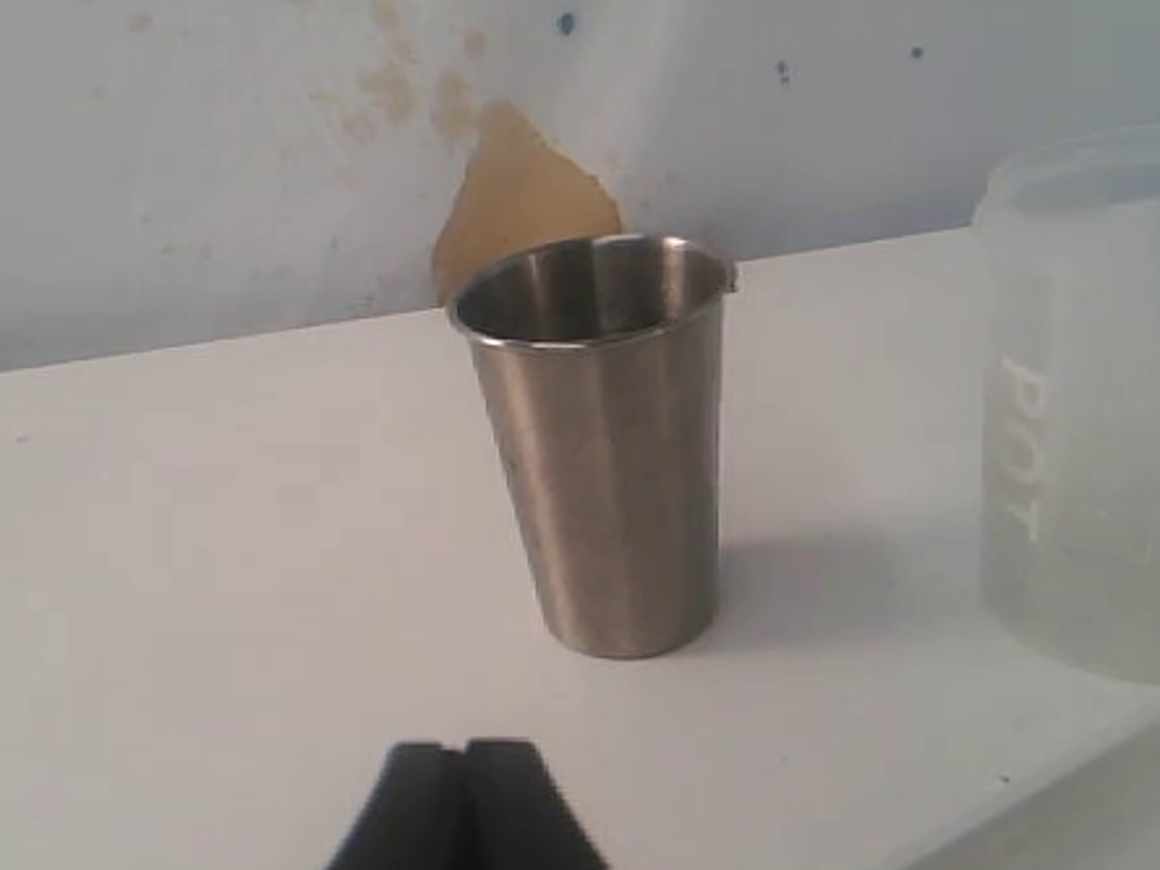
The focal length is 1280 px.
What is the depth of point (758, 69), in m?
0.721
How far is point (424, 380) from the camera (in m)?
0.669
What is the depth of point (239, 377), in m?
0.710
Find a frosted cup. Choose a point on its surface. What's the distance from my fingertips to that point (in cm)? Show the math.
Where the fingertips would meet: at (457, 813), depth ~ 12.0 cm
Frosted cup: at (1132, 241), depth ~ 34.8 cm
Forward = object depth - fingertip depth = 34.8 - 12.0 = 22.8 cm
Right of the fingertips ~ 18.4 cm
Down from the fingertips ~ -9.3 cm
Straight-line distance = sqrt(forward**2 + right**2 + down**2) = sqrt(22.8**2 + 18.4**2 + (-9.3)**2) = 30.7 cm
